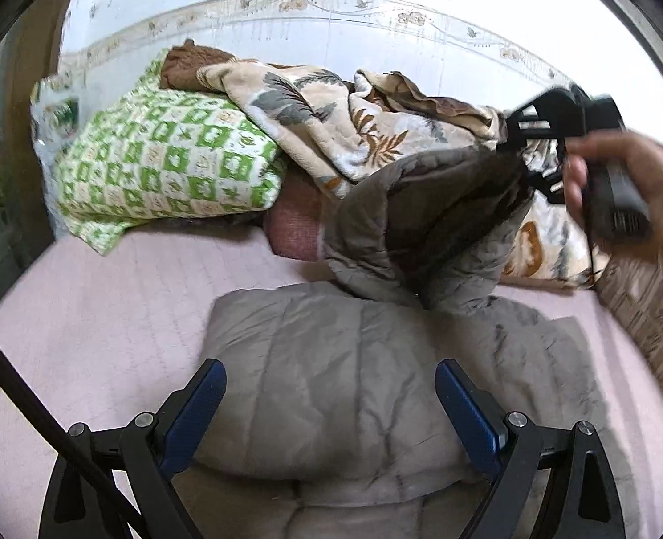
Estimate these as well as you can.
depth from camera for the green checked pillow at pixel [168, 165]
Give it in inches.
approximately 13 inches
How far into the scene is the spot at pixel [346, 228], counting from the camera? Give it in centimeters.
approximately 31 centimeters
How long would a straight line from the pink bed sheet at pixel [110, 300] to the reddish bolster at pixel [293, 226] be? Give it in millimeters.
approximately 321 millimeters
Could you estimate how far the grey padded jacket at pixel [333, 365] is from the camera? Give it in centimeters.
approximately 20 centimeters
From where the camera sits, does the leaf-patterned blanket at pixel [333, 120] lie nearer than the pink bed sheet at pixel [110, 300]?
no
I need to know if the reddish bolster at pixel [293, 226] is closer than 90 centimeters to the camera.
yes
